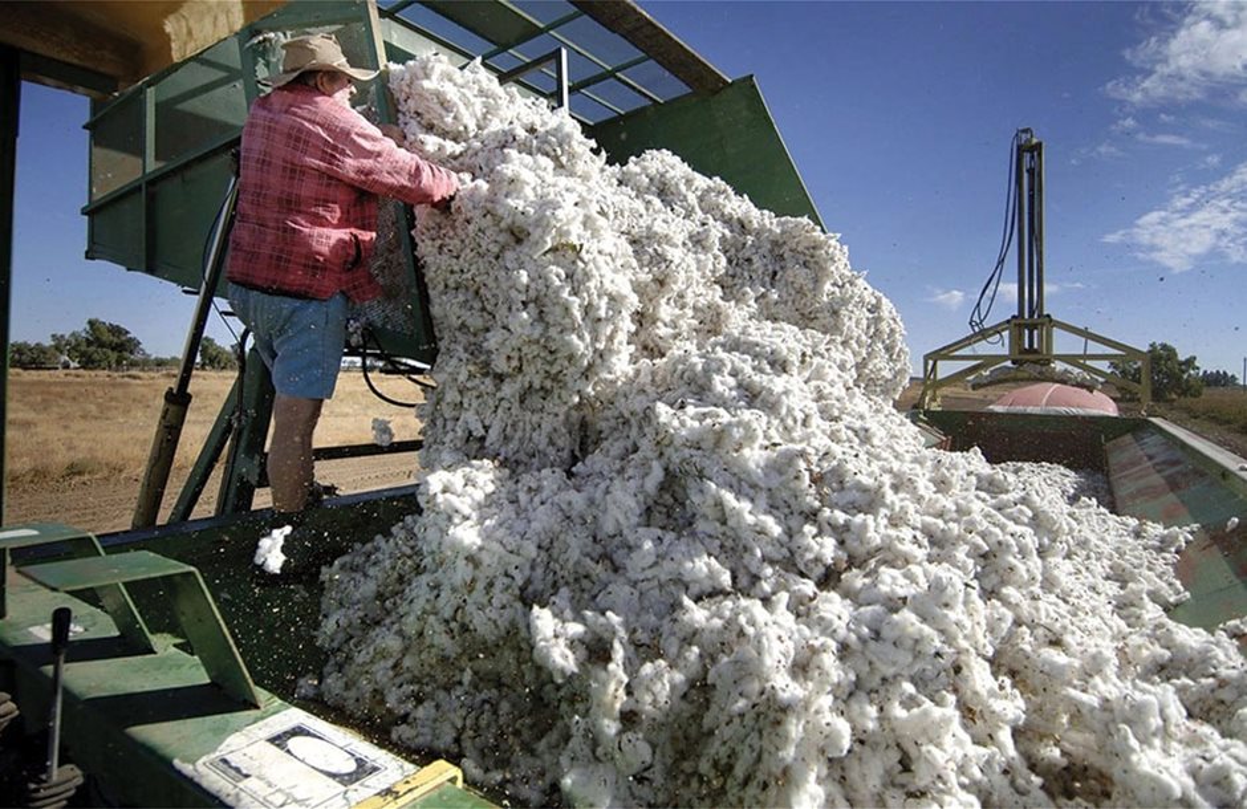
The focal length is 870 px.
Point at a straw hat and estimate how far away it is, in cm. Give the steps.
Position in the image: (316, 59)
Opposite edges: (283, 59), (378, 70)
Apparent span = sqrt((378 - 283)^2 + (70 - 59)^2) = 96 px
True span: about 32.4 cm
Distance = focal length * true span / apparent span = 870 * 32.4 / 96 = 293.6 cm
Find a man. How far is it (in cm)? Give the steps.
Position in the image: (311, 238)
Opposite edges: (283, 516), (334, 39)
Apparent span = sqrt((334 - 283)^2 + (516 - 39)^2) = 480 px
True span: about 164.4 cm
Distance = focal length * true span / apparent span = 870 * 164.4 / 480 = 298.0 cm
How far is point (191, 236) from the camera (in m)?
4.064
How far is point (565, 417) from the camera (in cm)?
284.5
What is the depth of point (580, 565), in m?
2.305
